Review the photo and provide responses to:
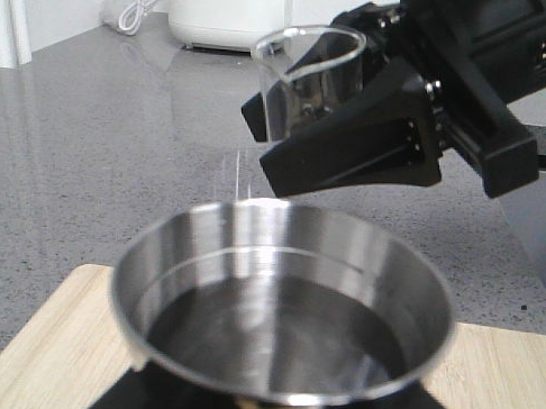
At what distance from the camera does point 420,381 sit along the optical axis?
7.5cm

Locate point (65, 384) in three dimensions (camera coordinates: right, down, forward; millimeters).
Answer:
(-89, 78, 240)

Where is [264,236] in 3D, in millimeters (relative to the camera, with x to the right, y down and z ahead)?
(-2, 7, 118)

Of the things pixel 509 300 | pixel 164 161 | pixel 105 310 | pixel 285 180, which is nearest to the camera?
pixel 285 180

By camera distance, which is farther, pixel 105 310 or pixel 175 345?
pixel 105 310

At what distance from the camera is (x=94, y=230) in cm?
39.3

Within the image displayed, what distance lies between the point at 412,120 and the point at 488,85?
3.0cm

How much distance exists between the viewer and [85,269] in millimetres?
319

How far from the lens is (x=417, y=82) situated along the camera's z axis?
0.206 metres

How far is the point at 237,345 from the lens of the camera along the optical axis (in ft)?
0.381

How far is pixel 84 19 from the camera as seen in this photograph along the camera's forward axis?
0.997 meters

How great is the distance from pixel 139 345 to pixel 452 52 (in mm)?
180

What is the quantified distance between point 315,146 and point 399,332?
130 millimetres

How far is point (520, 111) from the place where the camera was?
2.510ft

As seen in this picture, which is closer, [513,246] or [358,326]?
[358,326]

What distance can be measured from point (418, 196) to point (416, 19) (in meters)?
0.280

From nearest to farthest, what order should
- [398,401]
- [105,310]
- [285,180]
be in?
[398,401] → [285,180] → [105,310]

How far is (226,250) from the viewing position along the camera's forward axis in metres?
0.116

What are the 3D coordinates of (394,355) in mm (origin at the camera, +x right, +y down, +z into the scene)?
(23, 29, 107)

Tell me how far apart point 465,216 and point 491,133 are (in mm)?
288

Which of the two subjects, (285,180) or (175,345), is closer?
(175,345)

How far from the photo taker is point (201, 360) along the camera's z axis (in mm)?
112

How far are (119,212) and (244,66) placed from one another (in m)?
0.510
